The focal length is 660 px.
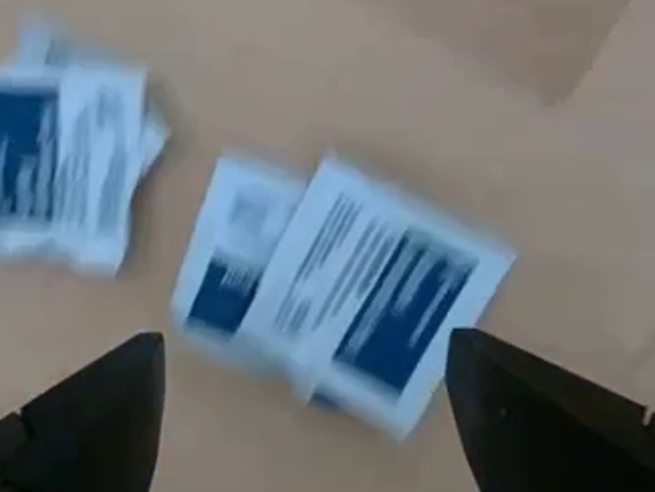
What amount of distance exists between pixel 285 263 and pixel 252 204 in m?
0.016

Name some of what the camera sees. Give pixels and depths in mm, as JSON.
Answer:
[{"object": "small flat white blue-printed sachets", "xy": [339, 289], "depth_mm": 155}]

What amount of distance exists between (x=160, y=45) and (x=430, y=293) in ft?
0.289

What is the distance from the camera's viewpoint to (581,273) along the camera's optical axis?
0.155m

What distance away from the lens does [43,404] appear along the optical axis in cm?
7.2

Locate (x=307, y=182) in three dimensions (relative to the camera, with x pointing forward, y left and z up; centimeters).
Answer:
(15.7, 0.5, 1.5)

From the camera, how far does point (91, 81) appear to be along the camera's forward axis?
15.4 cm

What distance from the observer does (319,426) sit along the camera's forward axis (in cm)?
16.0

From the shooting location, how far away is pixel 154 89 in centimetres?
15.8

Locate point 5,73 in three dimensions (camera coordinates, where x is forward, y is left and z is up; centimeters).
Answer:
(15.6, 8.2, 4.4)

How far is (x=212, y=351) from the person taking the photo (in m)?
0.160

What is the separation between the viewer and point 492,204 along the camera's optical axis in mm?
155

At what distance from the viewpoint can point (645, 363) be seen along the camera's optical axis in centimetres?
15.6

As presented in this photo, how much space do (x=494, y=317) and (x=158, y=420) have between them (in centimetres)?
8.8

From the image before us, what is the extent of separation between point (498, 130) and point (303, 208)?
0.156ft
